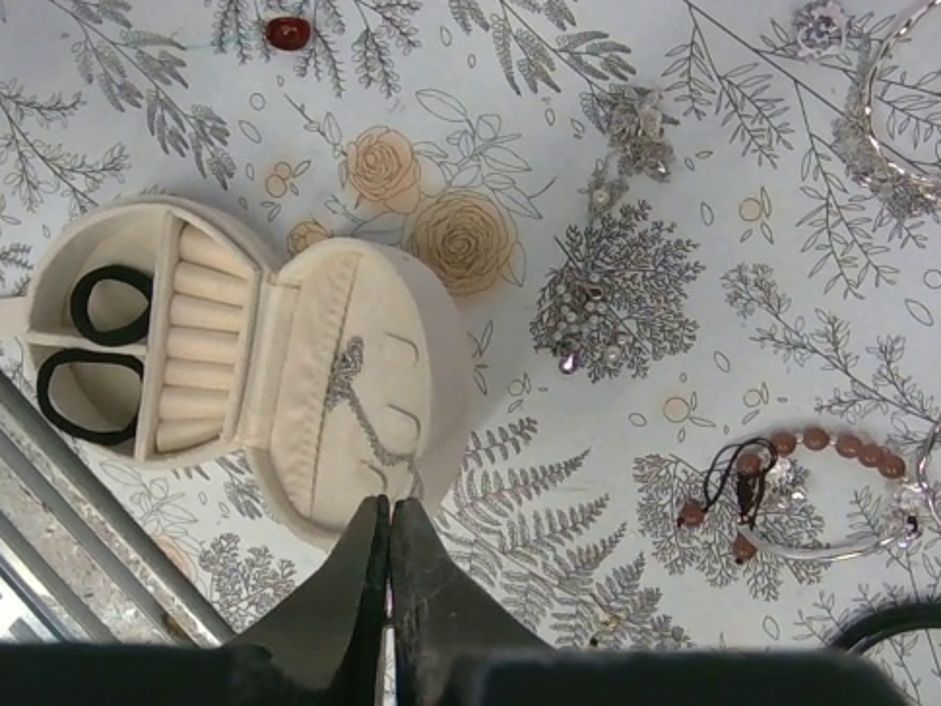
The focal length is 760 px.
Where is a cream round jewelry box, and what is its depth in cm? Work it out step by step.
Position in the image: (323, 363)
Opposite edges: (133, 463), (237, 222)
Size in pixels = √((237 − 133)² + (463 − 222)²) = 262 px
True size ≈ 9.6 cm
Depth = focal length × true size ÷ size in pixels = 760 × 9.6 ÷ 262 = 27.8 cm
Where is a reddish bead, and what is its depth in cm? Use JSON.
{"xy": [288, 33], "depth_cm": 27.6}
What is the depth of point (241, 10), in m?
0.285
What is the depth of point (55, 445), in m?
0.335
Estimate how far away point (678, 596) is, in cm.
28.2
